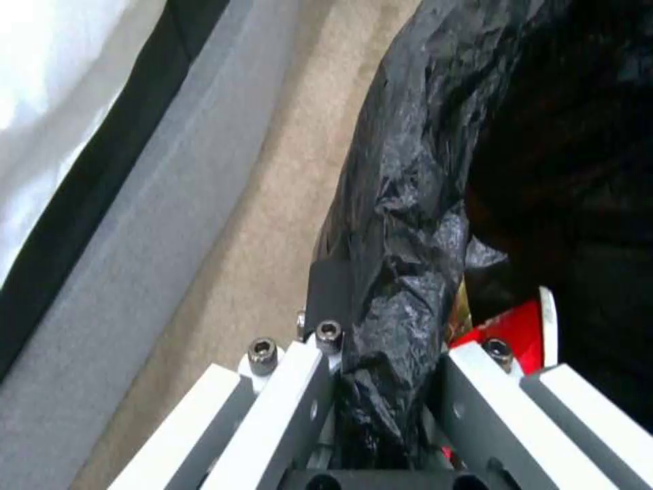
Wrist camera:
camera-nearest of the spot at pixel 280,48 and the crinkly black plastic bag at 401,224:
the crinkly black plastic bag at 401,224
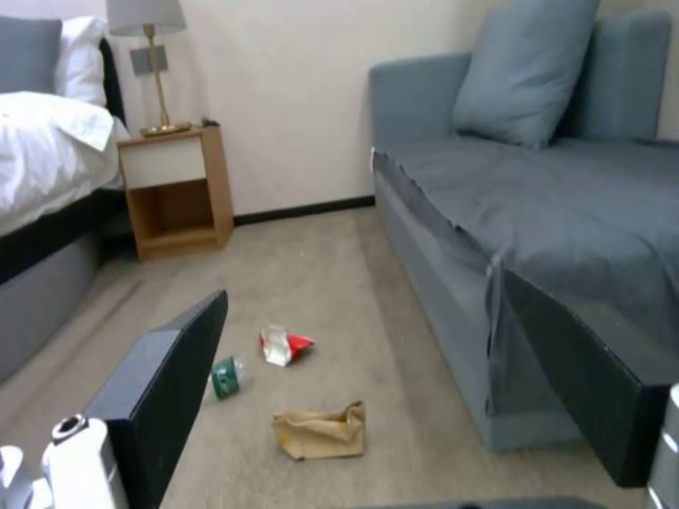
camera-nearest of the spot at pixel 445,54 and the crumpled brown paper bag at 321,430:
the crumpled brown paper bag at 321,430
